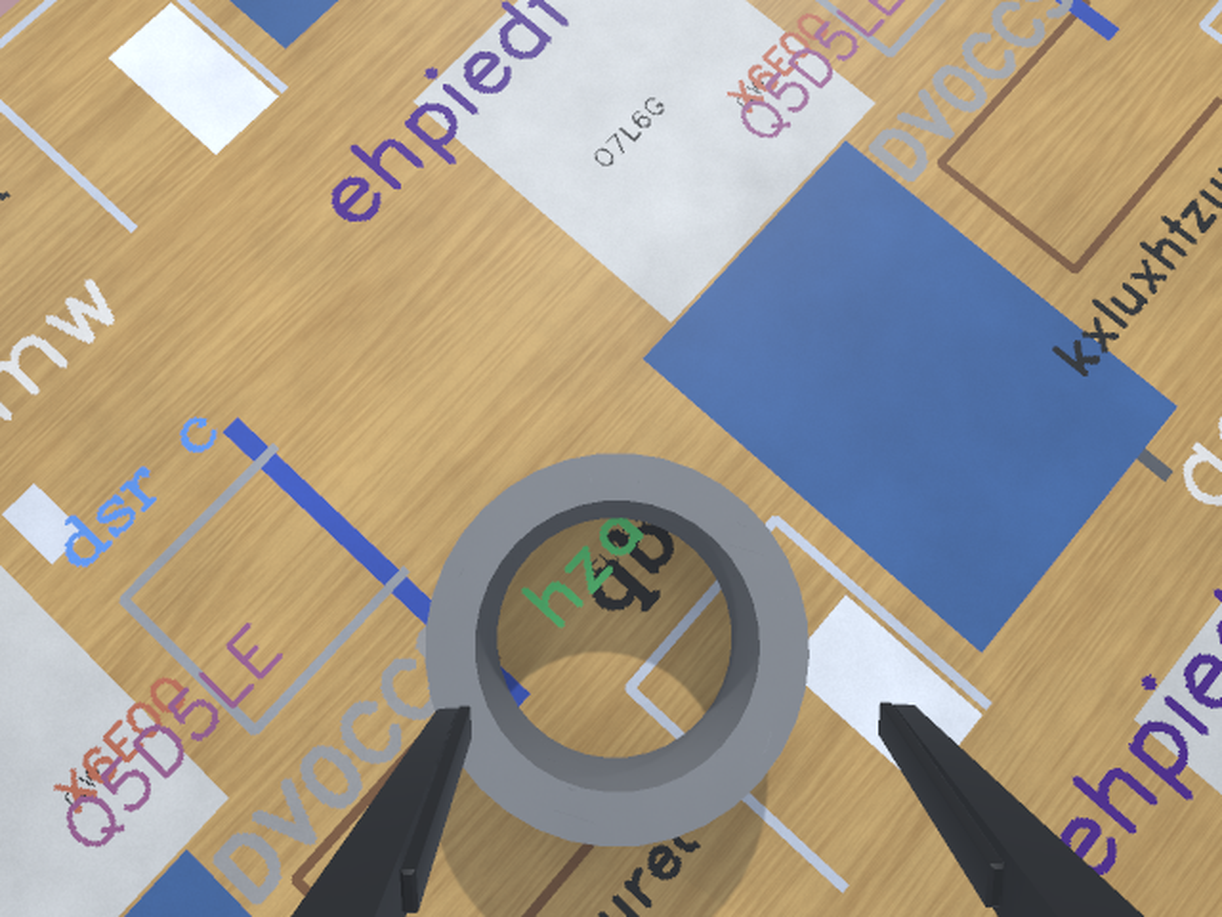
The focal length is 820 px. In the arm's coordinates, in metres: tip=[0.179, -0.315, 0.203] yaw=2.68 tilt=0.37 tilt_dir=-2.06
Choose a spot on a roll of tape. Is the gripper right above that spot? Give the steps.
Roll of tape: pixel (676, 768)
Spot straight below the gripper: (635, 657)
Error right in the picture ≈ 0.009 m
Error up in the picture ≈ -0.027 m
Picture right, in the arm's axes = (cos(yaw), sin(yaw)) = (cos(2.68), sin(2.68)) = (-0.895, 0.445)
Picture up, in the arm's axes = (-sin(yaw), cos(yaw)) = (-0.445, -0.895)
Move = error right × picture right + error up × picture up = 0.009 × (-0.895, 0.445) + (-0.027) × (-0.445, -0.895) = (0.004, 0.028) m
Target = tip + move = (0.179, -0.315) + (0.004, 0.028) = (0.183, -0.287) m
Length of the move = √(0.004² + 0.028²) = 0.028 m
Lined up (within 0.02 m)? 0.028 ≥ 0.02, so no
